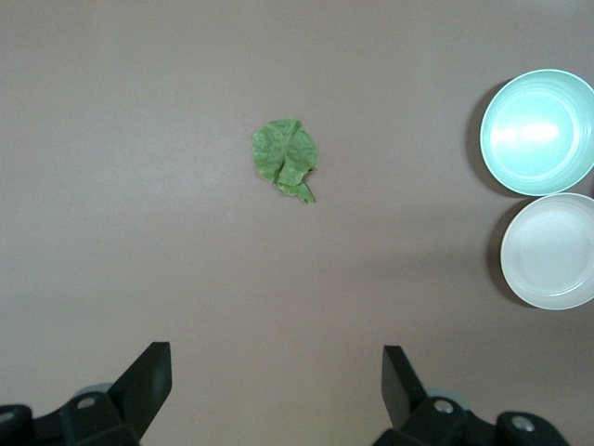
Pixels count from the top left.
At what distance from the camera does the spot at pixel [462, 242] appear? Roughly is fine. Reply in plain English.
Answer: The camera sees the spot at pixel [462, 242] at a depth of 0.62 metres.
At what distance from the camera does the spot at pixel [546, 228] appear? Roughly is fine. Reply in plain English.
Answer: The camera sees the spot at pixel [546, 228] at a depth of 0.60 metres.
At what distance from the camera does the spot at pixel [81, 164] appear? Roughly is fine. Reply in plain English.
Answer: The camera sees the spot at pixel [81, 164] at a depth of 0.61 metres.
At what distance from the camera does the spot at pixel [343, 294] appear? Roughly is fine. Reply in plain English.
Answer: The camera sees the spot at pixel [343, 294] at a depth of 0.63 metres.
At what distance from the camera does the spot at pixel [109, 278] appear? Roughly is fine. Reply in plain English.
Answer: The camera sees the spot at pixel [109, 278] at a depth of 0.64 metres.
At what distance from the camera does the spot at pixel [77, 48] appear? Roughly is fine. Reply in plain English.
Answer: The camera sees the spot at pixel [77, 48] at a depth of 0.59 metres.
